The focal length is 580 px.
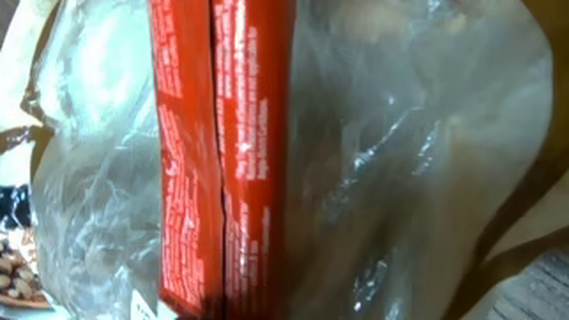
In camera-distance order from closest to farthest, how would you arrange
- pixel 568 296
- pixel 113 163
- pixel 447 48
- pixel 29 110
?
pixel 447 48, pixel 568 296, pixel 113 163, pixel 29 110

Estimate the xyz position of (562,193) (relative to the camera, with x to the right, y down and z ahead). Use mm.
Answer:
(42, 5, 85)

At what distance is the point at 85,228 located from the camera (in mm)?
125

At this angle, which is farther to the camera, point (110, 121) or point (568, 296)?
point (110, 121)

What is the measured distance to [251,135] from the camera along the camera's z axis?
74 millimetres

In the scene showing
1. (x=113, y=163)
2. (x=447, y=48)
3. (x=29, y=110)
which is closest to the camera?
(x=447, y=48)

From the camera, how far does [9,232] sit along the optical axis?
0.157 m

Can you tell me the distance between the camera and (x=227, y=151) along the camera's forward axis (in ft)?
0.250

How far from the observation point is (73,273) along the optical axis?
0.425 ft

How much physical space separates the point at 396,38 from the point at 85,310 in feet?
0.311

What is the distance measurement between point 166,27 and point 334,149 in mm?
30

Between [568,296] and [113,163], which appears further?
[113,163]

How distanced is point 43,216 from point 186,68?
3.21 inches

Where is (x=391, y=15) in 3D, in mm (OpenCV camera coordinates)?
(14, -19, 74)

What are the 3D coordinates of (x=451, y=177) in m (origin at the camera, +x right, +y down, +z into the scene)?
(0.025, 0.003, 0.085)

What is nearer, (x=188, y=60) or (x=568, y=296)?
(x=188, y=60)

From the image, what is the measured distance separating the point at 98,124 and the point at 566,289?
98 mm

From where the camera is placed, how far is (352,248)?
90mm

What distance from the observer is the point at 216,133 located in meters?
0.078

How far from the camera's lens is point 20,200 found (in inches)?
5.96

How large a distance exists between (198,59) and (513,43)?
0.040m

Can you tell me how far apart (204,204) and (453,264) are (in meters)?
0.041

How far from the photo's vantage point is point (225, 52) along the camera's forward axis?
72 millimetres
